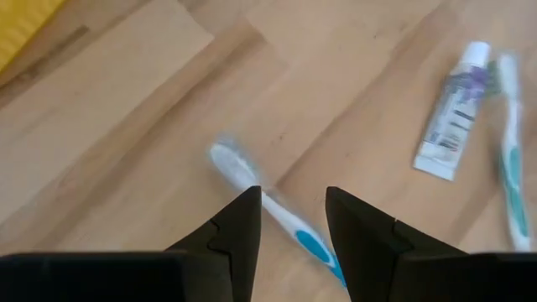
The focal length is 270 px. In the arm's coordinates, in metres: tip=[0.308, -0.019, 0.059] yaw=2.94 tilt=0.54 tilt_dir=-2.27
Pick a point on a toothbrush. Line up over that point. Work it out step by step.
Toothbrush: pixel (236, 168)
Where the gripper would land: (258, 195)
Gap right in the image ≈ -0.017 m
Gap up in the image ≈ 0.016 m
Image right, in the arm's axes = (cos(yaw), sin(yaw)) = (cos(2.94), sin(2.94)) = (-0.980, 0.200)
Image up, in the arm's axes = (-sin(yaw), cos(yaw)) = (-0.200, -0.980)
Move = gap right × image right + gap up × image up = -0.017 × (-0.980, 0.200) + 0.016 × (-0.200, -0.980) = (0.013, -0.019) m
Target = tip + move = (0.308, -0.019) + (0.013, -0.019) = (0.321, -0.038) m
Length of the move = √(0.013² + (-0.019)²) = 0.023 m
Lined up already (within 0.02 m)? 0.023 ≥ 0.02, so no
